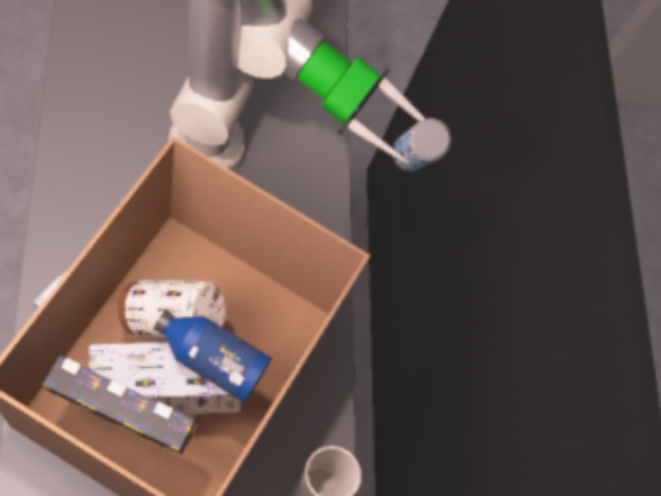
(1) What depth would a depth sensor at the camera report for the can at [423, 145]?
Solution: 108.9 centimeters
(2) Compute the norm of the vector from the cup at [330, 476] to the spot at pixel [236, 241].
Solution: 37.0 centimeters
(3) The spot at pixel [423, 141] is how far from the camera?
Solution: 108.9 centimeters
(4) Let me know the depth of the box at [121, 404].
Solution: 97.6 centimeters
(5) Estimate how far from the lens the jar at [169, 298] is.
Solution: 106.7 centimeters
